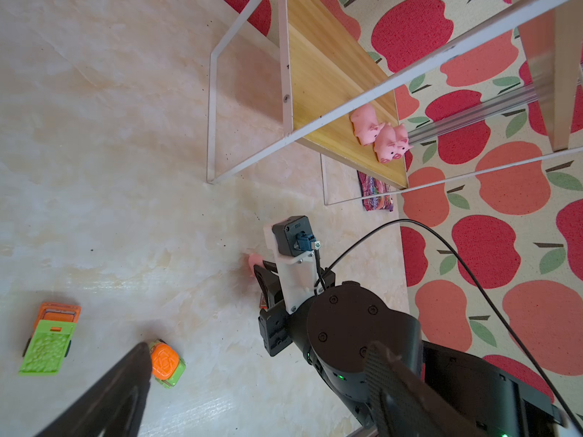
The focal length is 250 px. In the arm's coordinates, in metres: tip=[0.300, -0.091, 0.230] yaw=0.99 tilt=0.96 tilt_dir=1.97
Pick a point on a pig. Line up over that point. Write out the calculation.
Pig: at (363, 117)
Going straight down, the gripper lands at: (126, 313)
Offset right in the image ≈ 0.203 m
Offset up in the image ≈ 0.216 m
Image right, in the arm's axes = (cos(yaw), sin(yaw)) = (cos(0.99), sin(0.99)) = (0.549, 0.836)
Image up, in the arm's axes = (-sin(yaw), cos(yaw)) = (-0.836, 0.549)
Move = offset right × image right + offset up × image up = 0.203 × (0.549, 0.836) + 0.216 × (-0.836, 0.549) = (-0.069, 0.288) m
Target = tip + move = (0.300, -0.091) + (-0.069, 0.288) = (0.231, 0.197) m
Length of the move = √((-0.069)² + 0.288²) = 0.296 m
Lined up to begin with (within 0.02 m)? 0.296 ≥ 0.02, so no
